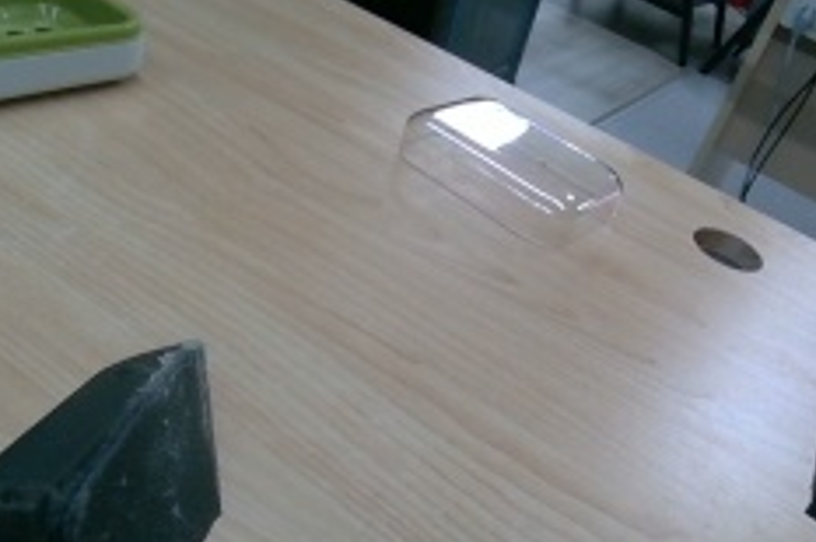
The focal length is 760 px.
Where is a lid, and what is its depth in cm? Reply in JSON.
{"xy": [516, 159], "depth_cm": 46.6}
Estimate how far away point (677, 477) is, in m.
0.32
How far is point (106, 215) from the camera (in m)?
0.36
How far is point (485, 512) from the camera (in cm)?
28.2
